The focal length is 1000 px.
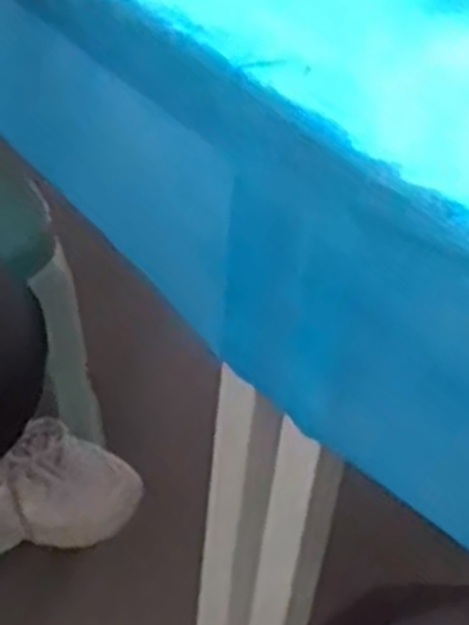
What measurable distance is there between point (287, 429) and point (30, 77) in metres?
0.343

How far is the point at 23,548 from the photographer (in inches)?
42.81

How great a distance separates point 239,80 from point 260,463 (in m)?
0.338

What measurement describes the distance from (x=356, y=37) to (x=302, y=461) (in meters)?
0.332

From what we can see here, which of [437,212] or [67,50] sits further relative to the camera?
[67,50]

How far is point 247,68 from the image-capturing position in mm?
608

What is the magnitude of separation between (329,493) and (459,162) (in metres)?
0.354

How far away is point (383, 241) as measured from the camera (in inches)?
22.12

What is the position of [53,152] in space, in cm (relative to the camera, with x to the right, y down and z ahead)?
(-15.3, -13.5, 83.0)

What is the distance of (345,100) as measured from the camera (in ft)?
1.913

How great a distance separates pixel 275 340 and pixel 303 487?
0.144 meters

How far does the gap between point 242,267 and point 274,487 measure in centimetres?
19.8

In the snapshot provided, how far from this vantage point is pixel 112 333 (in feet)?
3.557

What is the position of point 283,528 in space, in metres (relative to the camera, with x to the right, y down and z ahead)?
(0.037, 0.169, 0.826)

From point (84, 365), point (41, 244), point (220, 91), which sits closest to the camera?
point (220, 91)

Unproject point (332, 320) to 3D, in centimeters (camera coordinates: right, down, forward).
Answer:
(6.2, 0.4, 65.6)

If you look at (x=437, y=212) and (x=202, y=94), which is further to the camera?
(x=202, y=94)

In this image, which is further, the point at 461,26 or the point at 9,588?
the point at 9,588

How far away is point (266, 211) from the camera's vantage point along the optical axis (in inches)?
25.87

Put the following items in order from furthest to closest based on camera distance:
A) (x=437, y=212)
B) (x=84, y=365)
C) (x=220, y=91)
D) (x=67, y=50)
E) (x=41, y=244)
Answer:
1. (x=84, y=365)
2. (x=41, y=244)
3. (x=67, y=50)
4. (x=220, y=91)
5. (x=437, y=212)

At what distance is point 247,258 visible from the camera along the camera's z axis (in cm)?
70.1

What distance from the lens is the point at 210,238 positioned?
28.66 inches

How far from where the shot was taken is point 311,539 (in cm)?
82.9
